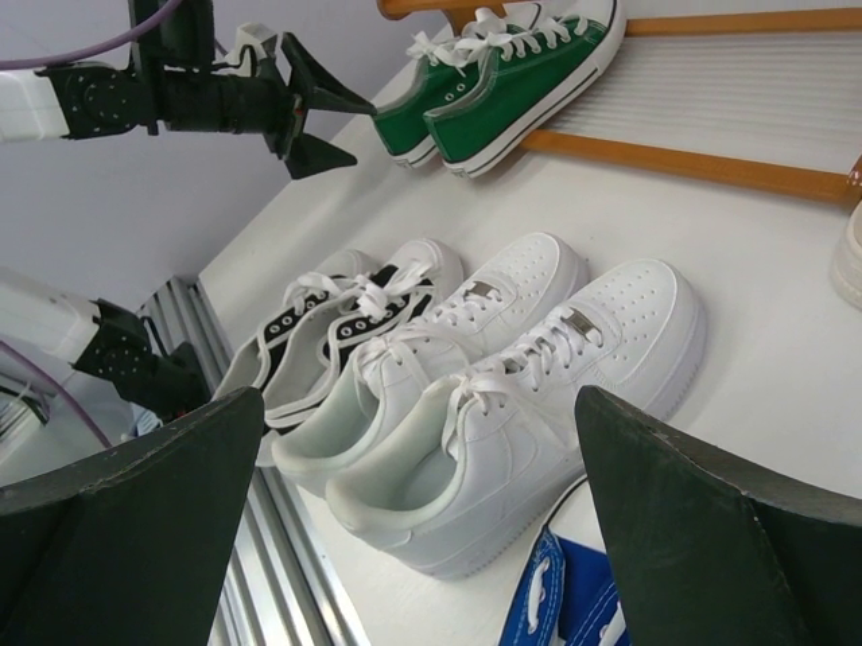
(1) Which way would you flick the blue shoe at 567,602, right or left from the camera's view, to shrink its gap to the plain white shoe at 845,272?
Solution: right
(2) Suppose wrapping paper unrolled sideways across the frame reached the plain white shoe at 845,272 first and the blue shoe at 567,602 second. Which edge, right or left, did it start at?
Solution: right
